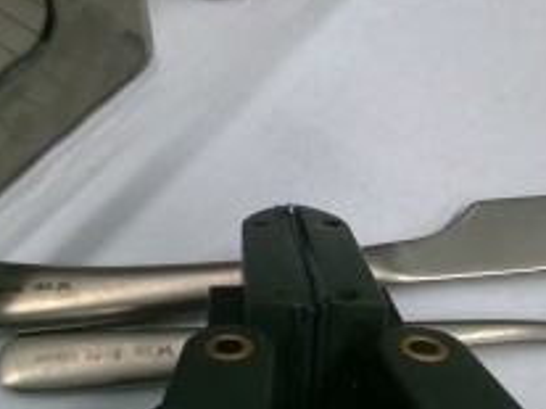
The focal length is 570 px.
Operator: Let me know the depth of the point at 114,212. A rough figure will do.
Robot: approx. 0.15 meters
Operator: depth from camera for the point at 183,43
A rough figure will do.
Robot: approx. 0.18 meters
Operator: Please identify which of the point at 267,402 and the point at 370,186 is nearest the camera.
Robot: the point at 267,402
